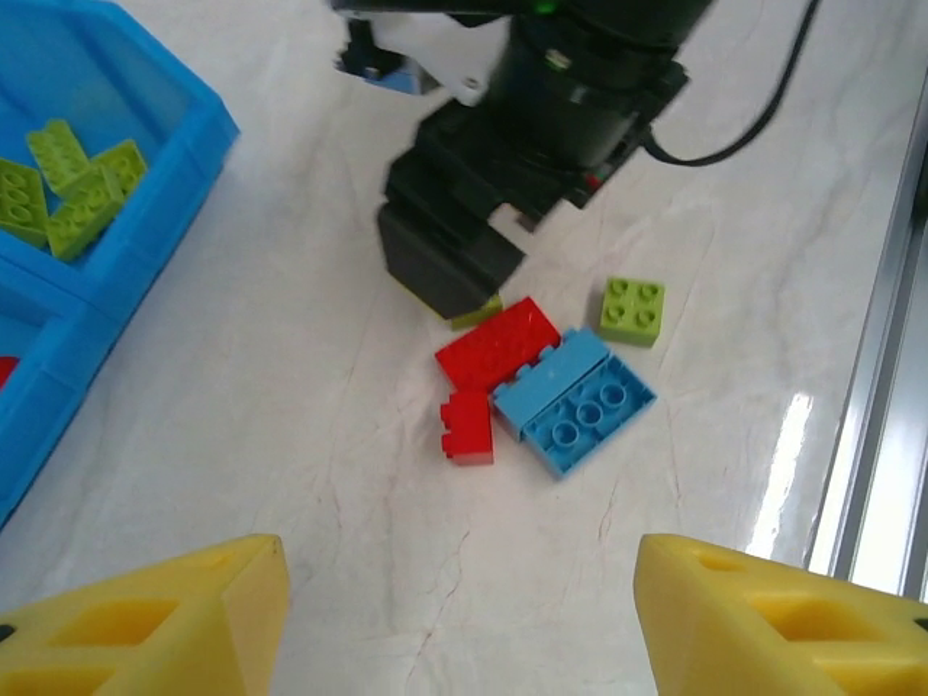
In image coordinates, the blue brick @ (577, 411) lies on the following side of the gripper: right.
As the camera sees it, getting the small red brick @ (467, 429) to the blue brick @ (577, 411) takes a move of 2 inches to the right, 0 inches up and 0 inches forward.
